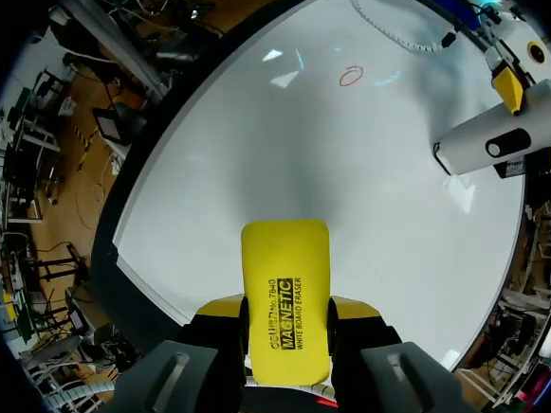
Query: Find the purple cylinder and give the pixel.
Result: Purple cylinder not found.
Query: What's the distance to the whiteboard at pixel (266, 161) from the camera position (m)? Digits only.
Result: 0.200
